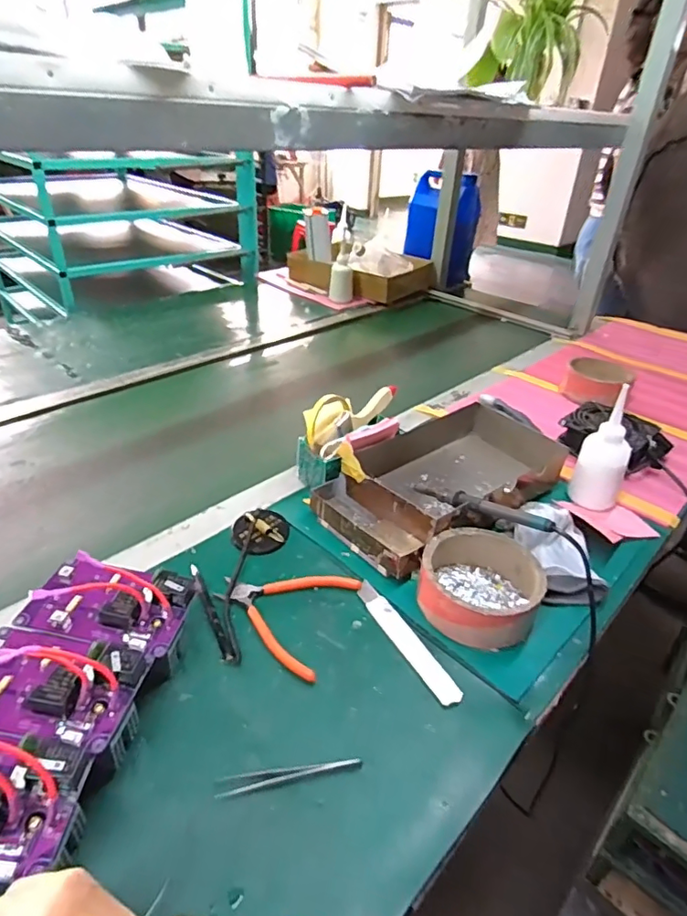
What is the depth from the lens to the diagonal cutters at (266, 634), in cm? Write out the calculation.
Edges: (232, 591), (359, 591)
Actual span across the line of sight ≈ 13.3 cm
Span in pixels = 359 − 232 = 127 px
Focal length ≈ 530 px
Distance from the camera = focal length × actual span ÷ span in pixels = 530 × 13.3 ÷ 127 = 55.5 cm
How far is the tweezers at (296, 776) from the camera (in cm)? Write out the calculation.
Edges: (218, 792), (362, 763)
Actual span across the line of sight ≈ 11.7 cm
Span in pixels = √((362 − 218)² + (792 − 763)²) = 147 px
Distance from the camera = focal length × actual span ÷ span in pixels = 530 × 11.7 ÷ 147 = 42.2 cm
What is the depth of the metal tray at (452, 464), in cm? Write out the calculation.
Edges: (360, 506), (542, 434)
Actual span across the line of sight ≈ 26.8 cm
Span in pixels = √((542 − 360)² + (506 − 434)²) = 196 px
Distance from the camera = focal length × actual span ÷ span in pixels = 530 × 26.8 ÷ 196 = 72.5 cm
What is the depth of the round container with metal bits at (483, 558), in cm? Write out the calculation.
Edges: (416, 589), (546, 589)
Actual span across the line of sight ≈ 13.7 cm
Span in pixels = 546 − 416 = 130 px
Distance from the camera = focal length × actual span ÷ span in pixels = 530 × 13.7 ÷ 130 = 55.9 cm
